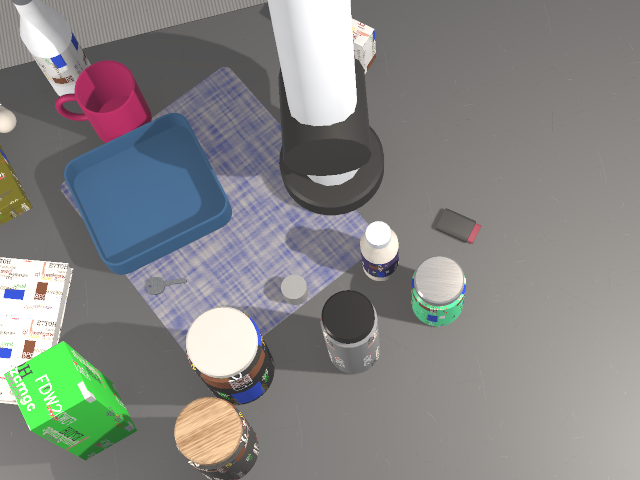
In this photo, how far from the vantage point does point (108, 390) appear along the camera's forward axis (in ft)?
4.14

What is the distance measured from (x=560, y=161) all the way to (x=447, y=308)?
27.8 cm

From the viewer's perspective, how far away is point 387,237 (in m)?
1.25

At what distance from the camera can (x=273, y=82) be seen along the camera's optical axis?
1462 mm

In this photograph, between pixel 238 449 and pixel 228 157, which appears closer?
pixel 238 449

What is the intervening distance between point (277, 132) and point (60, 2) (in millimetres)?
1418

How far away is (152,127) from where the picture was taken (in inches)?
56.05

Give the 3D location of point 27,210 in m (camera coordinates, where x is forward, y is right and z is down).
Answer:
(1.424, -0.386, -0.039)

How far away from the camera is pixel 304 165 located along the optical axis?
4.140 feet

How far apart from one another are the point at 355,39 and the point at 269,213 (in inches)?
9.86

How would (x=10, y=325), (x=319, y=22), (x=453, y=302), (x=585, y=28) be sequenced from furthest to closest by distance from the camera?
(x=585, y=28) → (x=10, y=325) → (x=453, y=302) → (x=319, y=22)

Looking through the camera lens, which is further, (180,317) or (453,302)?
(180,317)

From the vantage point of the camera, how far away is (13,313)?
135.3cm

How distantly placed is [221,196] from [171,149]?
0.10 meters

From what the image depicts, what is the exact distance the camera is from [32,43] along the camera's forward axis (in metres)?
1.34

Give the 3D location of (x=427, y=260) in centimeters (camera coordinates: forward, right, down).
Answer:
(125.7, 12.5, 2.4)

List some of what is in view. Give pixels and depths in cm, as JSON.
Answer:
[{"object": "tray", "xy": [147, 193], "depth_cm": 141.6}]

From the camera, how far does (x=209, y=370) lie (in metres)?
1.18
